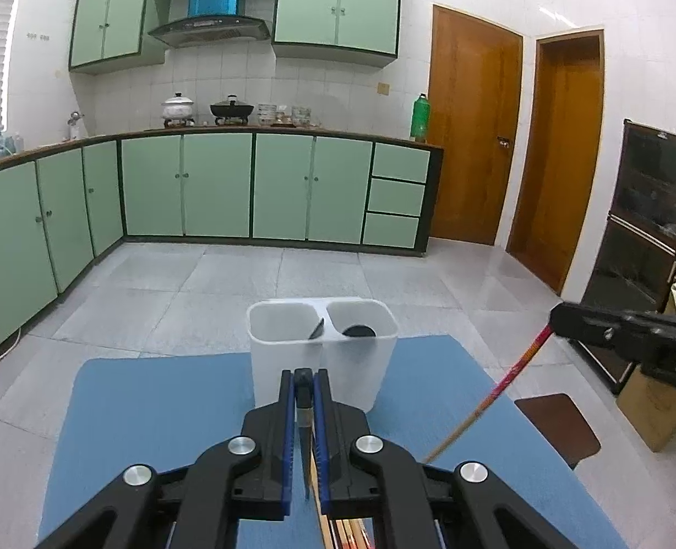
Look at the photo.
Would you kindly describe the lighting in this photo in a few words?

Bright and fairly even indoor lighting.

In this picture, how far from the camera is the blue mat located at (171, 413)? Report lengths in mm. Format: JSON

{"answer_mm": 332}

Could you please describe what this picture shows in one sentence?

A black robot gripper reaches over a blue surface toward a white two-compartment container, while another black gripper at the right holds a thin stick, in a tiled kitchen with green cabinets and wooden doors.

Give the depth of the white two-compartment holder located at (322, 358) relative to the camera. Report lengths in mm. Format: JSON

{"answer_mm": 310}

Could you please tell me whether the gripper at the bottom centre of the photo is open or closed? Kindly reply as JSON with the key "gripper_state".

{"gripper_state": "closed"}

